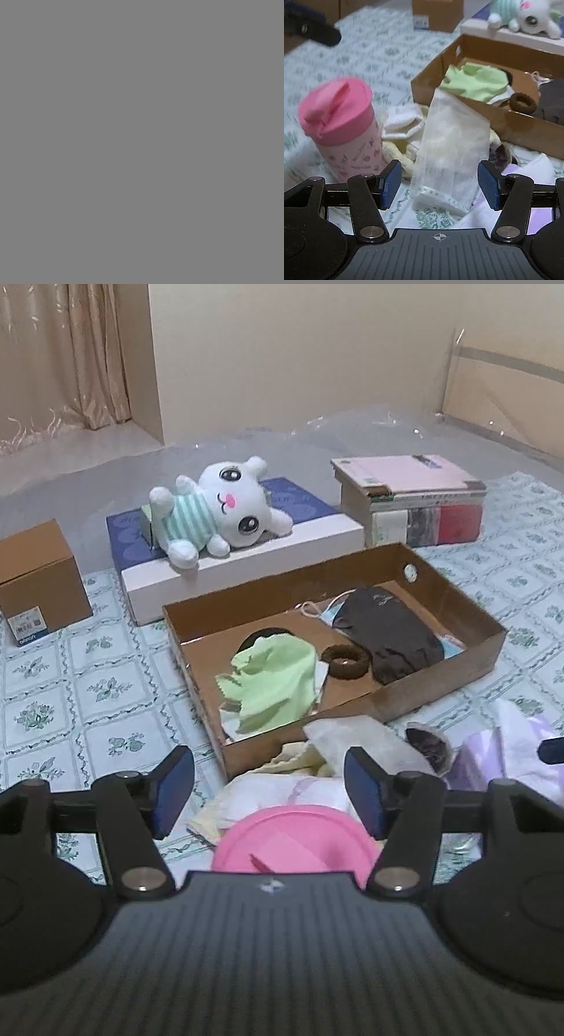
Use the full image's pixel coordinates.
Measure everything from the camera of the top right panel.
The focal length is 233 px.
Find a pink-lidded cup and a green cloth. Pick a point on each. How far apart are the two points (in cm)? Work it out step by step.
Pink-lidded cup: at (344, 125), depth ≈ 21.5 cm
Green cloth: at (475, 81), depth ≈ 41.1 cm
Offset in the image plane ≈ 17.1 cm
Depth offset = 41.1 − 21.5 = 19.6 cm
Distance = √(offset in the image plane² + depth offset²) = √(17.1² + 19.6²) = 26.0 cm
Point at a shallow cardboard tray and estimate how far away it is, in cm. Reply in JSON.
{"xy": [558, 140], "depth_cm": 29.5}
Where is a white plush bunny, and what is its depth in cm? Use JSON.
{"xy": [526, 10], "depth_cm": 48.0}
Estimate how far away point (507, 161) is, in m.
0.28
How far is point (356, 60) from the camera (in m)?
0.56
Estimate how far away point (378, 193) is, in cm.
8.9
